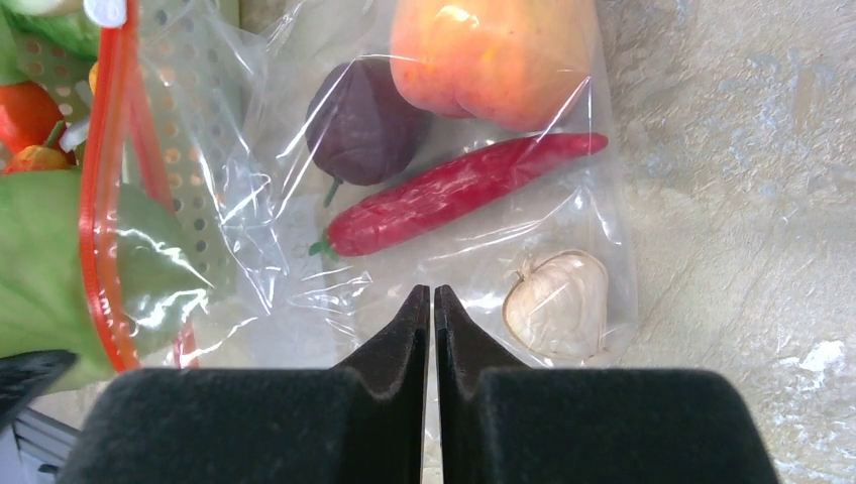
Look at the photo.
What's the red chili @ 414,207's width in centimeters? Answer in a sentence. In reality, the red chili @ 414,207 is 2.4 centimeters wide.
